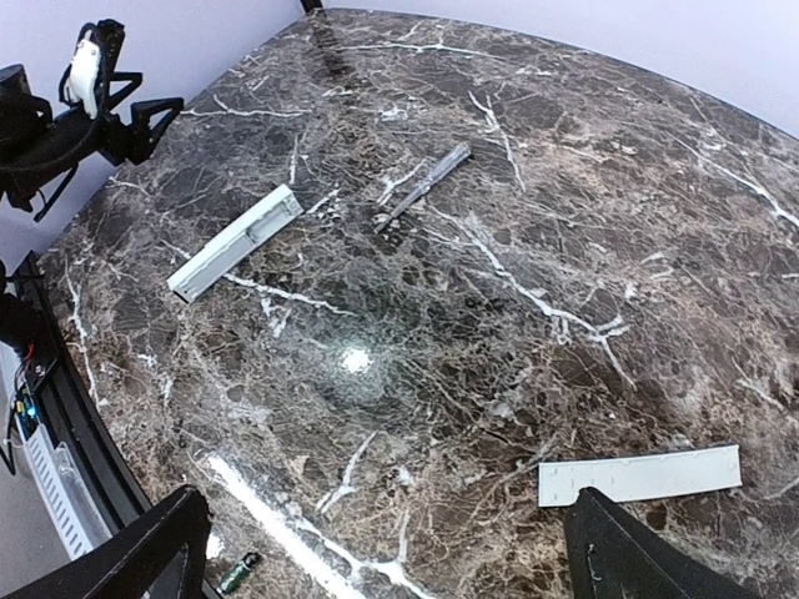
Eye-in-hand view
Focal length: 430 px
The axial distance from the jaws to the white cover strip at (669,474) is 3.6 in.
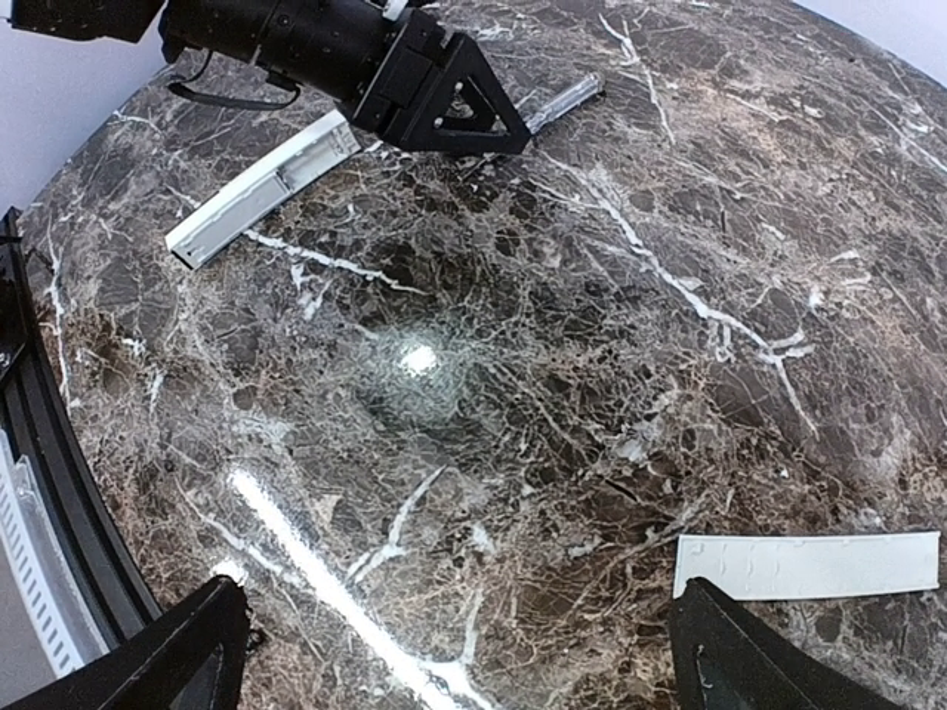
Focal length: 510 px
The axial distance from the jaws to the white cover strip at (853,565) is 2.1 in.
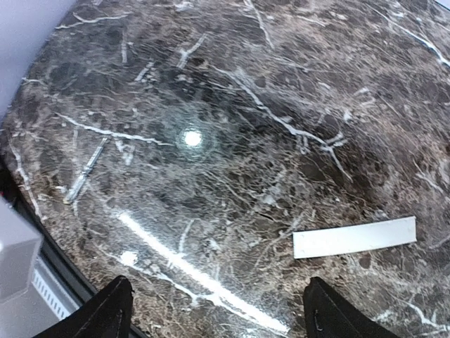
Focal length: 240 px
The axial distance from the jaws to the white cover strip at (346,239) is 4.4 in.
